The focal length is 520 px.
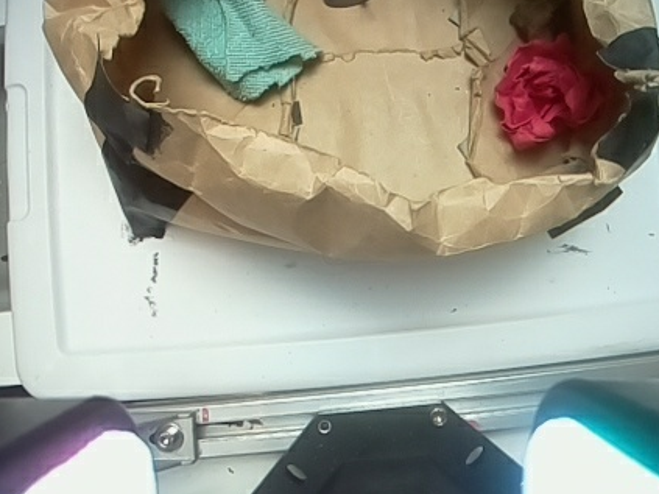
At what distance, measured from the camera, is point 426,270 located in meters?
0.322

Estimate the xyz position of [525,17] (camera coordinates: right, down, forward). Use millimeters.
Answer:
(117, -137, 302)

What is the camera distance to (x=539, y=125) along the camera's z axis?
290mm

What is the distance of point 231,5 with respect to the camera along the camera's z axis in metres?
0.295

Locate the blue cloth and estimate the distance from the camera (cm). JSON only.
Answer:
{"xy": [231, 14], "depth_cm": 29.5}

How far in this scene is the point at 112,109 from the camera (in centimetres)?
20.1

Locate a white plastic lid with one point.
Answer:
[362, 309]

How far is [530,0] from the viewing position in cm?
30.3

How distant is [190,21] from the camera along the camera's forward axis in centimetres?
29.7

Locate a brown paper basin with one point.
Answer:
[362,201]

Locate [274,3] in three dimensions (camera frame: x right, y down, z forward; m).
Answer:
(-0.034, -0.152, 0.317)

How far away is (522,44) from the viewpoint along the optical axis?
0.302 m

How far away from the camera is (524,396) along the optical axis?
0.317m
